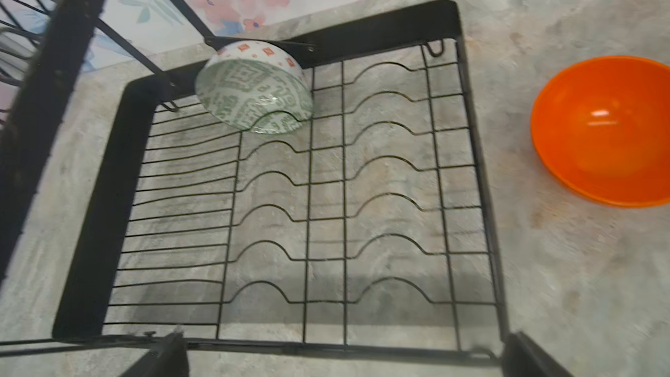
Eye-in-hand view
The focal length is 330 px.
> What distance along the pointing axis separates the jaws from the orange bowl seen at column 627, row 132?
~0.18 m
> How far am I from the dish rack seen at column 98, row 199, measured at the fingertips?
~0.39 m
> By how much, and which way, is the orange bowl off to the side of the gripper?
Right 0.22 m
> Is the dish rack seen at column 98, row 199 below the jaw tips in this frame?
No
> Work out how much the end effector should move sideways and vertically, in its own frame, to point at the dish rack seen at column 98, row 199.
Left 0.27 m and down 0.12 m
